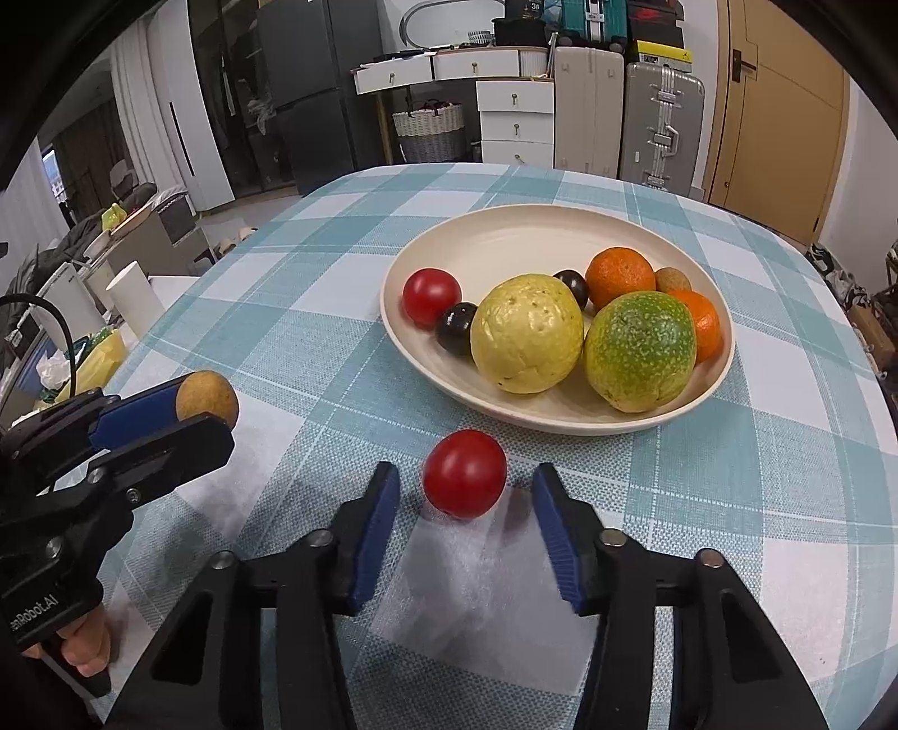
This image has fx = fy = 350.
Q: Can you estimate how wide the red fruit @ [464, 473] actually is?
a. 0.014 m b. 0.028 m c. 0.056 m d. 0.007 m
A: b.
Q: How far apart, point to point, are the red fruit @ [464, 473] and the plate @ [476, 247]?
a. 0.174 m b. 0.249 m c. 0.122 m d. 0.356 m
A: a.
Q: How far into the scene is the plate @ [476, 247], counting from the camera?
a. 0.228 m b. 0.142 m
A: a.
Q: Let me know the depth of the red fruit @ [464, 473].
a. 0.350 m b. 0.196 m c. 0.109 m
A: c.
